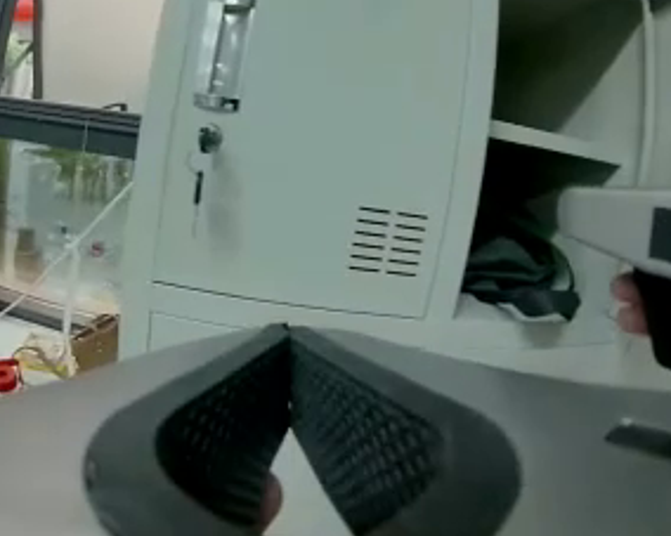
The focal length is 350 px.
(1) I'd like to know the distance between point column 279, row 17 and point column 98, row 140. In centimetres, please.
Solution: 89.5
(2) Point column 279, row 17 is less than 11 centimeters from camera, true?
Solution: No
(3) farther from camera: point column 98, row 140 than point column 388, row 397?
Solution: Yes
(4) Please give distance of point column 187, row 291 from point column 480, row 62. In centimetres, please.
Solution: 35.3
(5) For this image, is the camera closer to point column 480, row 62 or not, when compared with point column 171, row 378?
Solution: No
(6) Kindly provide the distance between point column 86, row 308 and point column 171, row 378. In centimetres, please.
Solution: 139.9
